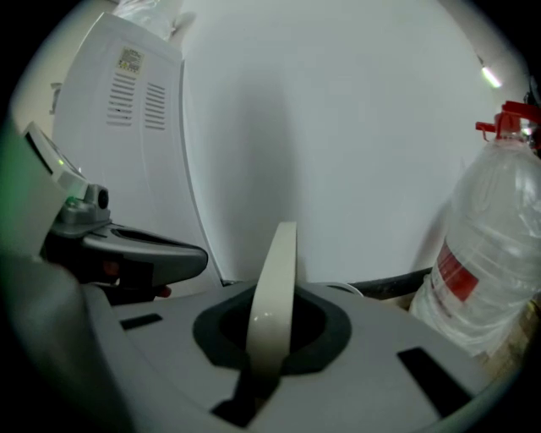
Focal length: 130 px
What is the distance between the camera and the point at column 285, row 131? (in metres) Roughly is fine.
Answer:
Close to 0.22 metres.
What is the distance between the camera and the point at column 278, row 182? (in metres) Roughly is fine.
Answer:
Close to 0.25 metres.
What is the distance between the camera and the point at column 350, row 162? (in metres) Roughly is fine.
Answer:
Close to 0.21 metres.
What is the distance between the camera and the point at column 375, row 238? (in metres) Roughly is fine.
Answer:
Close to 0.25 metres.
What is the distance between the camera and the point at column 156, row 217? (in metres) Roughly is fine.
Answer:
Close to 0.21 metres.
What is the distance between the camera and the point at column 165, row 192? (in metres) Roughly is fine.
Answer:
Close to 0.22 metres.
